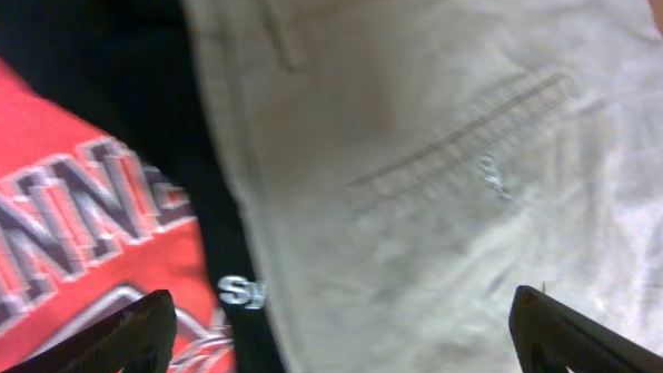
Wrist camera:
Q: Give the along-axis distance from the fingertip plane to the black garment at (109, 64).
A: Close to 6.4 cm.
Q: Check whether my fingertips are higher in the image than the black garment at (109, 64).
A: No.
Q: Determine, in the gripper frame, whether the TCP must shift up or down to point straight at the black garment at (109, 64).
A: In gripper coordinates, pointing straight at the black garment at (109, 64) requires the gripper to move up.
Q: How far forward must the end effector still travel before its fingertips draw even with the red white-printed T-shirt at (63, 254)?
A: Around 4.0 cm forward.
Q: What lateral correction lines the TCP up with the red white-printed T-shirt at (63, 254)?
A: Close to 10.5 cm to the left.
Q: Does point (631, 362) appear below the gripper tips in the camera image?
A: Yes.
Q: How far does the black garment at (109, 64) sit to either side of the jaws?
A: 8.3 cm to the left to line up with the black garment at (109, 64).
